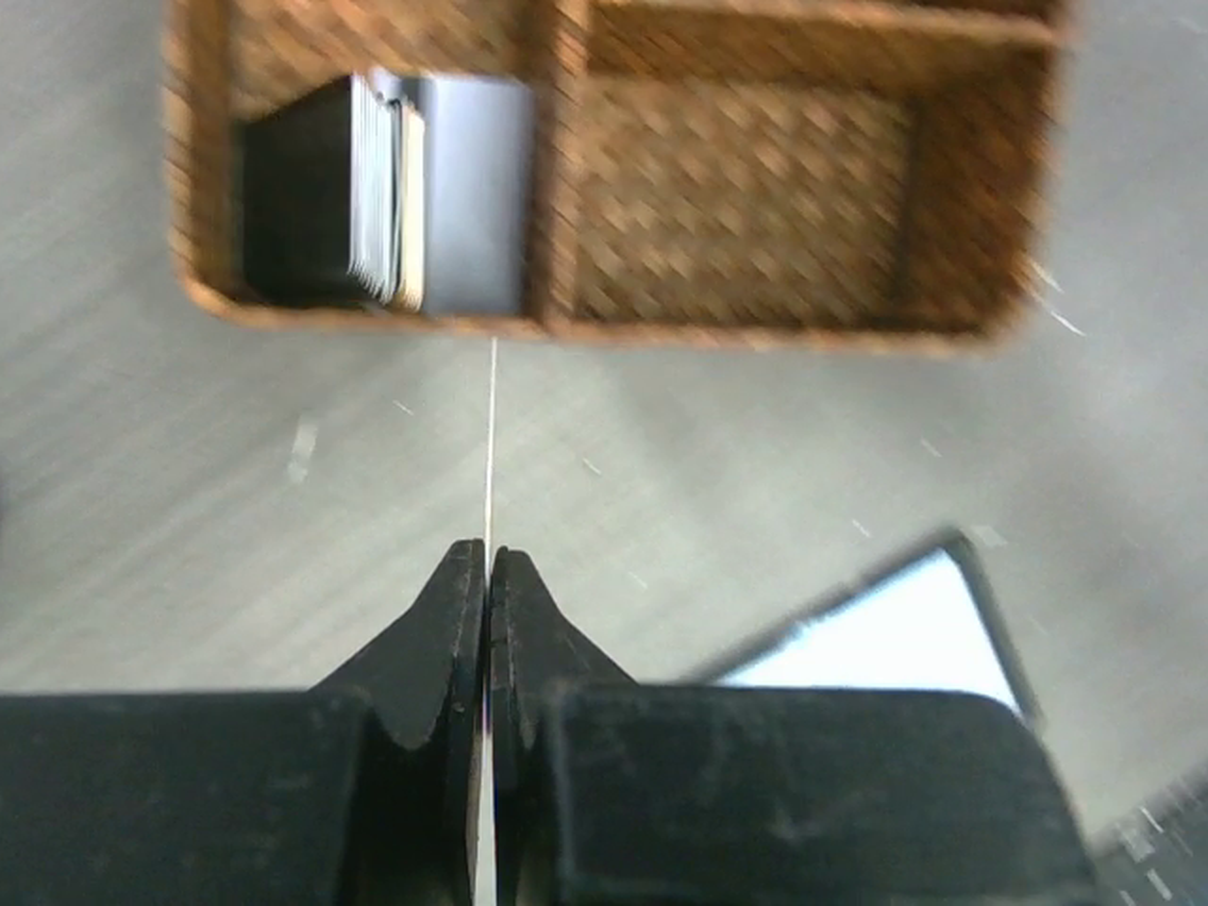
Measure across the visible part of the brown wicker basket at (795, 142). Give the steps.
Actual size ≈ 26.5 cm
Edge pixels: (168, 174), (1040, 174)
Size in pixels = 1040 − 168 = 872 px
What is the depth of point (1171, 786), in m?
0.397
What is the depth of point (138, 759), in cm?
3.2
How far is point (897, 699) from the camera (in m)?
0.034
